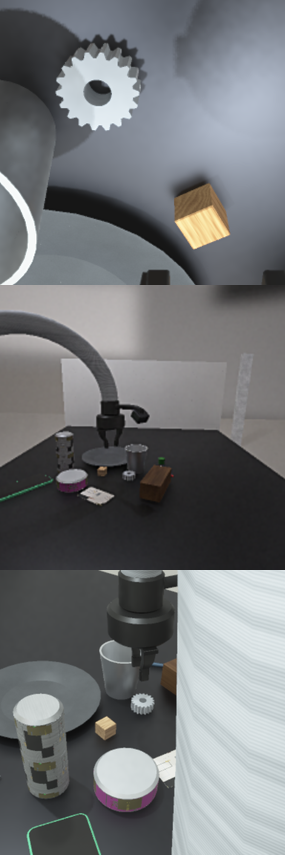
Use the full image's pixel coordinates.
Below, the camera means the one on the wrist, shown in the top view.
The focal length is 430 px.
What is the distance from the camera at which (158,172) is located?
240mm

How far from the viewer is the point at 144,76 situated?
0.21 metres

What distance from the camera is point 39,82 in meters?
0.22

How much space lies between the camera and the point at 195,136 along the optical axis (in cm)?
22.9

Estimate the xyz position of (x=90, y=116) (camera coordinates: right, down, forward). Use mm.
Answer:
(-25, -13, 210)

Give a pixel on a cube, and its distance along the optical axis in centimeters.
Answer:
(201, 216), 22.5 centimeters

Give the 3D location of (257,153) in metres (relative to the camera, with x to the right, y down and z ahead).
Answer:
(0.062, 0.006, 0.231)

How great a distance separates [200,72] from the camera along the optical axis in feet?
0.70

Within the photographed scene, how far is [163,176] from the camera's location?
0.792 ft

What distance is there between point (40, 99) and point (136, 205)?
0.08 meters

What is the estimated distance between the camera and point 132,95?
0.20 metres

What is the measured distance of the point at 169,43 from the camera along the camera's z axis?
20.7 centimetres

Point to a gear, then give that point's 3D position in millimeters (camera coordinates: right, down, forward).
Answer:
[92,101], at (-24, -20, 210)
